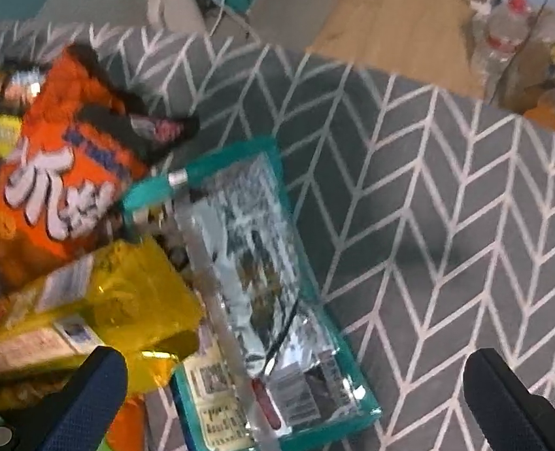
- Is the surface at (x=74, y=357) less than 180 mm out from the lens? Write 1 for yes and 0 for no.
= 1
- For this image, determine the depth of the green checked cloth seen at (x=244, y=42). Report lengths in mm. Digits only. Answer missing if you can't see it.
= missing
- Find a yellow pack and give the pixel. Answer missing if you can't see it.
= (x=78, y=314)
